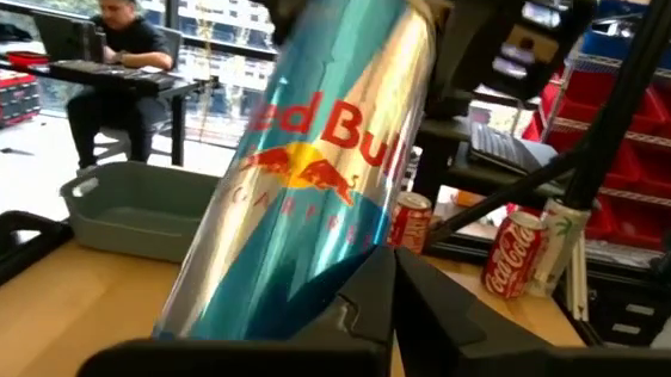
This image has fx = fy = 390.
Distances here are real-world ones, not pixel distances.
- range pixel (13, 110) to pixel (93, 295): 360.3 centimeters
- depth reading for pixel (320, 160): 10.0 centimeters
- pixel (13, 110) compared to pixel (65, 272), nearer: pixel (65, 272)
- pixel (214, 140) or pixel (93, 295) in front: pixel (93, 295)
